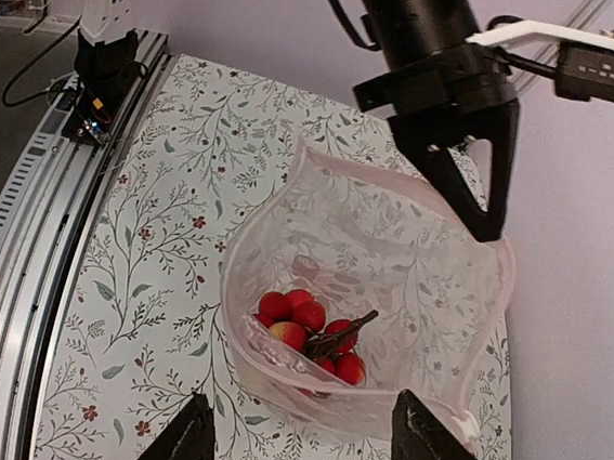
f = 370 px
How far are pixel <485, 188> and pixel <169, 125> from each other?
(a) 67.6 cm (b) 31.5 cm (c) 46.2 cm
a
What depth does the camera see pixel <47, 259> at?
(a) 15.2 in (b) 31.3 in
a
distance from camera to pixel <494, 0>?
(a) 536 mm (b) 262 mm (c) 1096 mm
a
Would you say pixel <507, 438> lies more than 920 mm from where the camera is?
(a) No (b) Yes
a
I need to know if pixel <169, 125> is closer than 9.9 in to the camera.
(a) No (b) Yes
a
